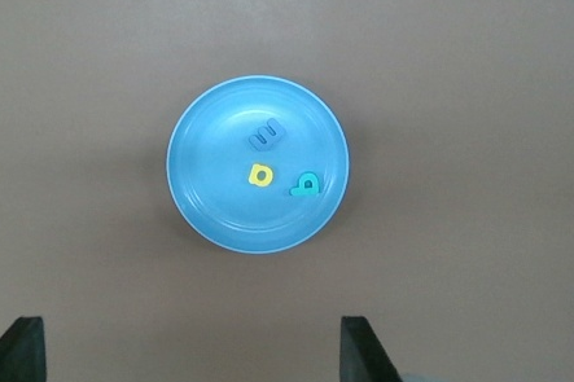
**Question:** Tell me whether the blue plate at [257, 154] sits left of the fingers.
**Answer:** no

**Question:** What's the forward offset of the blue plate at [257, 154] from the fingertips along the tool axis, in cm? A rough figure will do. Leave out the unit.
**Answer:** 40

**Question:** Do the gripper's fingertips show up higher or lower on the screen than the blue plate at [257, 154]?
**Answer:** lower

